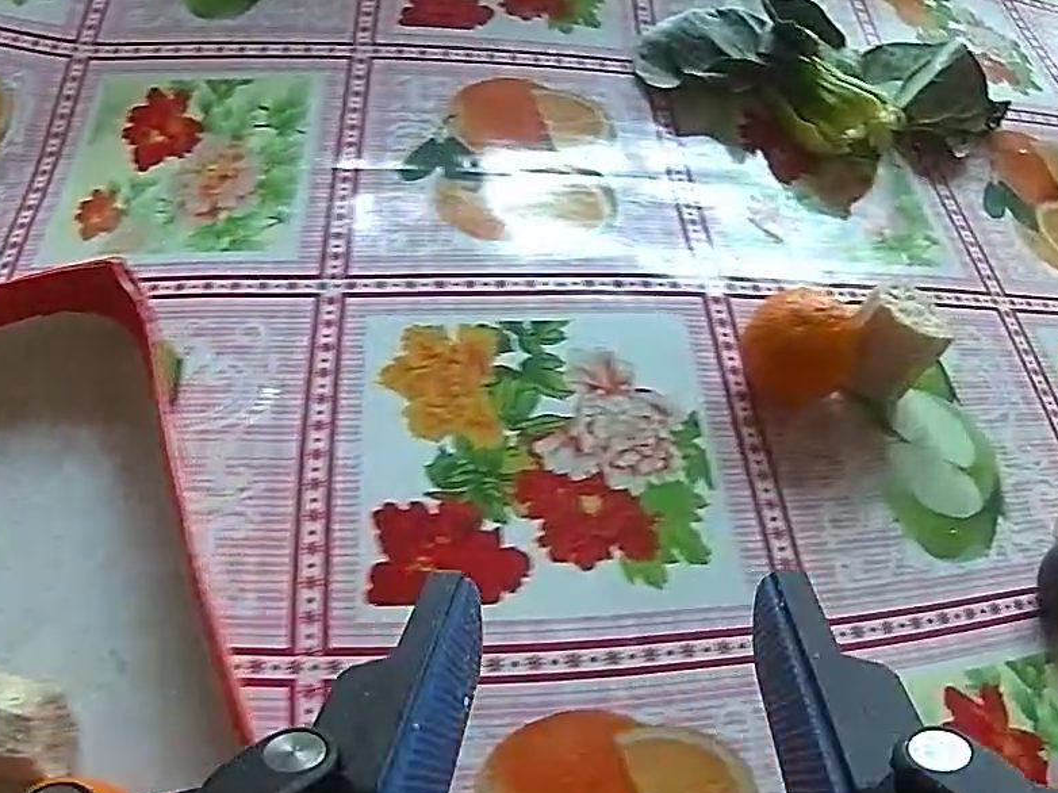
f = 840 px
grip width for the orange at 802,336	3.5 centimetres
